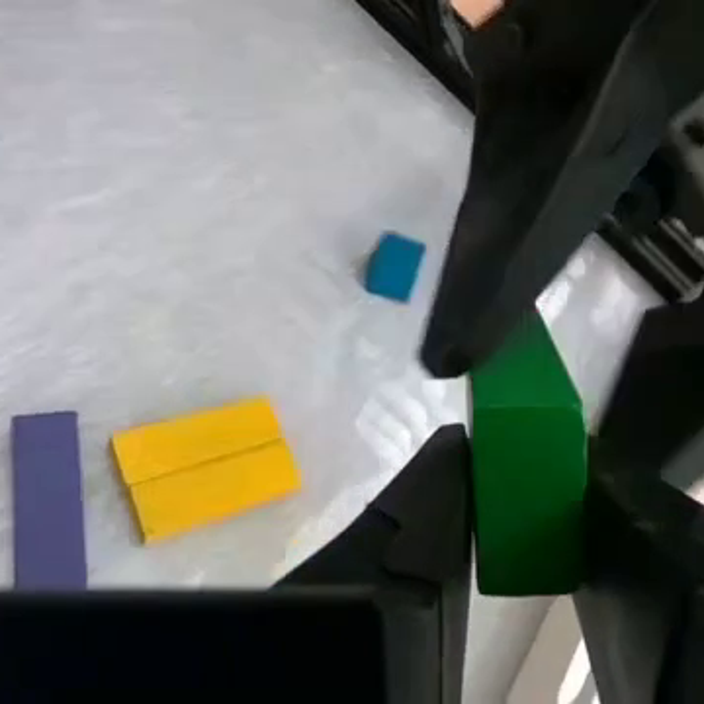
the yellow bar at pixel (188,440) how wide
0.023 meters
Is the yellow bar at pixel (188,440) nearer to the camera than the green block at pixel (530,439), or the other way round?
a: the green block b: the yellow bar
a
The yellow bar at pixel (188,440): how long?
a: 0.073 meters b: 0.103 meters
a
